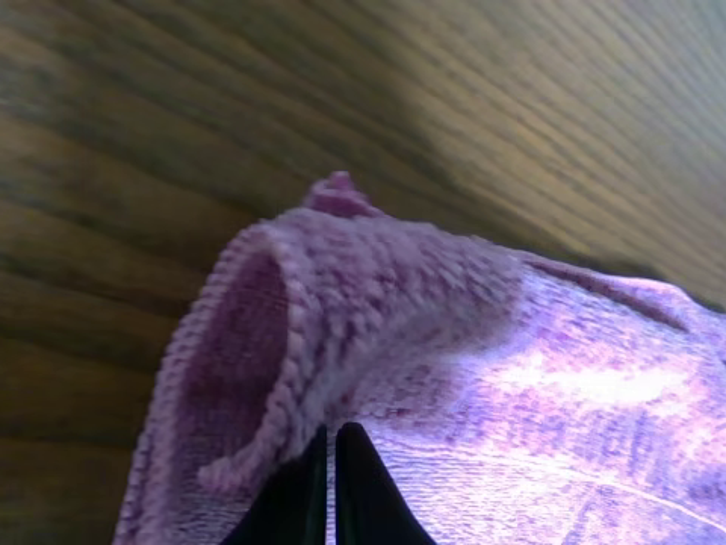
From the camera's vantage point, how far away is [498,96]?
0.13 meters

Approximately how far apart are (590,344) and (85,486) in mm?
128

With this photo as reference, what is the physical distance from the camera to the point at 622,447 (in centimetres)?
17.1

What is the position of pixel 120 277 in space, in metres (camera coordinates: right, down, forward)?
(-0.042, 0.001, 0.081)

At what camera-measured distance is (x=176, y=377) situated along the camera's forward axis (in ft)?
0.27

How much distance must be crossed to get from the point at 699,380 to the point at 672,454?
0.106ft

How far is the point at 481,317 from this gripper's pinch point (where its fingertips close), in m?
0.05

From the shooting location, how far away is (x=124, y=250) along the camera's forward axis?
81 mm

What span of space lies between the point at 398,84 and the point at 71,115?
6.9 centimetres

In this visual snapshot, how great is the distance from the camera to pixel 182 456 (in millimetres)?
83

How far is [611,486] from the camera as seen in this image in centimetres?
17.3

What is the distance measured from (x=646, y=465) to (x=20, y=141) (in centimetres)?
21.2

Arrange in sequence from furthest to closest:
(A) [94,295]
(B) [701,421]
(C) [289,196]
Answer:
(B) [701,421] > (C) [289,196] > (A) [94,295]

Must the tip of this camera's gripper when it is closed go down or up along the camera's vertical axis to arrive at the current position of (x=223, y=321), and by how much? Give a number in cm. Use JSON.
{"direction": "up", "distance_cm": 2.5}

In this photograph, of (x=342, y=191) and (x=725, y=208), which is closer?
(x=342, y=191)

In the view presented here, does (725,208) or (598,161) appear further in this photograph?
(725,208)

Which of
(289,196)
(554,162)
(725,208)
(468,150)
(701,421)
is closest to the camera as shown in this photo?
(289,196)

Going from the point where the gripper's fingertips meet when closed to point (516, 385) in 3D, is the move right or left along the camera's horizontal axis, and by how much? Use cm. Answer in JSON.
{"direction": "right", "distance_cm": 4.8}

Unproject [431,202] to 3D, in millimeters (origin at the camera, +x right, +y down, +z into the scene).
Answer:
(17, -17, 123)

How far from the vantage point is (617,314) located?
151 mm

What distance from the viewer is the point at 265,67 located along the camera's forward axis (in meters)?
0.09

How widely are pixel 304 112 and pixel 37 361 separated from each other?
2.61 inches

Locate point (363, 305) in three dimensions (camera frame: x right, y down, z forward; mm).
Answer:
(0, 6, 90)

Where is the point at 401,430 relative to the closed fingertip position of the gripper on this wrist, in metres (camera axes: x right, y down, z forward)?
(0.017, 0.002, 0.017)

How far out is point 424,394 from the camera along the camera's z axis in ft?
0.37

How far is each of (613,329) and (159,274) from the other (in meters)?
0.13

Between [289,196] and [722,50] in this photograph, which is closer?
[289,196]
